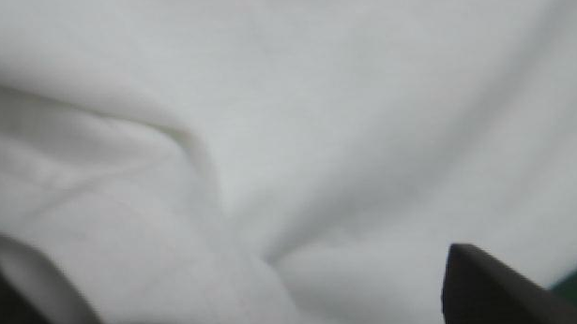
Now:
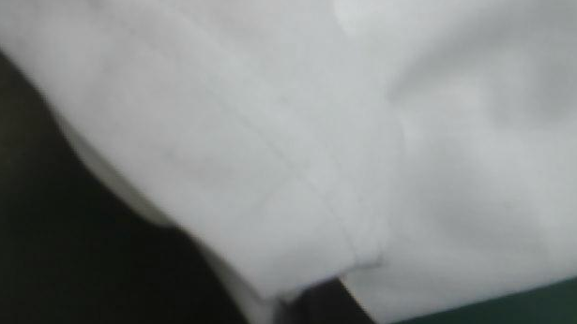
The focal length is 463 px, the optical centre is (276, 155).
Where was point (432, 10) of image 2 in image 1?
[345, 168]
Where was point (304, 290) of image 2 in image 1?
on the gripper
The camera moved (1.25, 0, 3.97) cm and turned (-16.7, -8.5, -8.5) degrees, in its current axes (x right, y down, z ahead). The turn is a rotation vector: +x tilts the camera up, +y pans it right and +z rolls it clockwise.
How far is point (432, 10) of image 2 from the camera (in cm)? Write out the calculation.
In image 1: (345, 168)
Lens distortion: small
With the camera's turn undone = (345, 168) rotated by (16.7, 8.5, 8.5) degrees = (429, 45)
Parallax in y = 45 - 10 = 35 px
Pixels from centre = 45 - 155 = -110 px
Depth = (focal length * move down - pixels from centre * move ahead) / parallax = (463 * 0 - (-110) * 3.97) / 35 = (0 - (-436.7)) / 35 = 436.7 / 35 = 12.5 cm
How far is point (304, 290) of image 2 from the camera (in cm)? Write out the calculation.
In image 1: it moves with the camera, so can't triangulate
Estimated depth: about 9.2 cm
